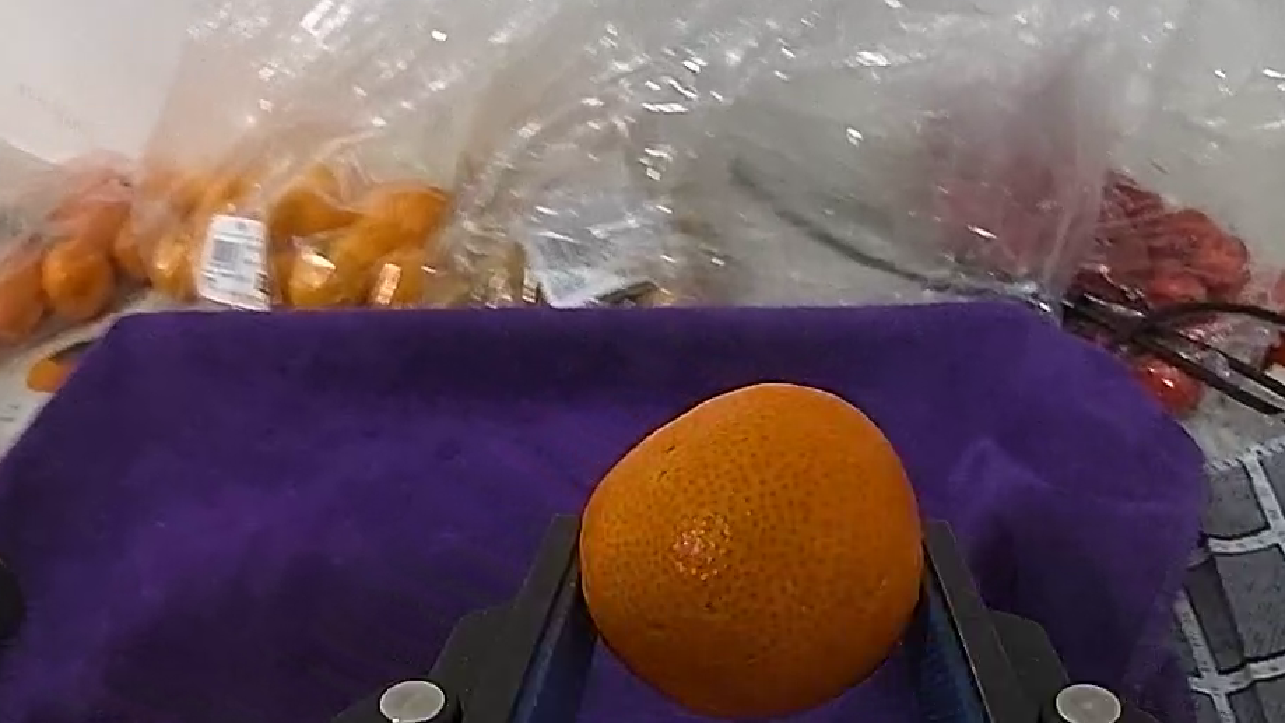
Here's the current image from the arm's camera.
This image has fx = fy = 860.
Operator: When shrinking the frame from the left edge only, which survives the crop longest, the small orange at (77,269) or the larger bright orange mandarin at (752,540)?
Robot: the larger bright orange mandarin
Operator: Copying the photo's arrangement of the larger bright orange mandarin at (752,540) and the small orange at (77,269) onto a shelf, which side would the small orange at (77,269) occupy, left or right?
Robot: left
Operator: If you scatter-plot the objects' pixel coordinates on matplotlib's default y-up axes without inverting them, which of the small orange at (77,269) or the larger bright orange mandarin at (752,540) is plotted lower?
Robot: the small orange
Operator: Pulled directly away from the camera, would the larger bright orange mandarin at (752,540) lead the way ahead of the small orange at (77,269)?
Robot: no
